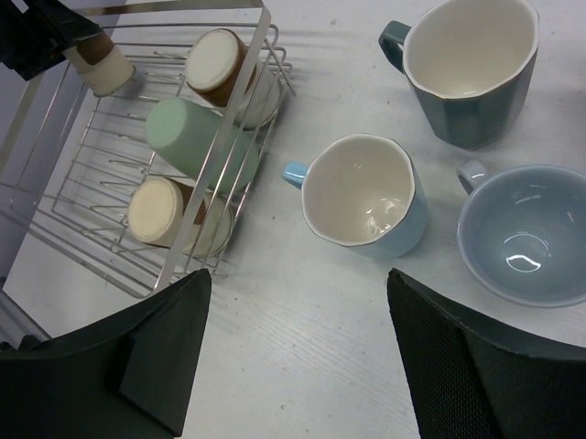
(1) Which way should the wrist shift in the image, right or left, to go from hovering above the pale blue-grey cup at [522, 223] to hovering above the light blue mug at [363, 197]?
Solution: left
(2) In standard image coordinates, is the x value of the pale blue-grey cup less than half the image width?
Solution: no
(3) Wedging a spacer between the light blue mug and the pale green tumbler, should it be placed just left or right of the pale green tumbler in the image?
Solution: right
(4) In a selfie-style mirrored version of this photo, is the pale green tumbler on the right side?
Solution: yes
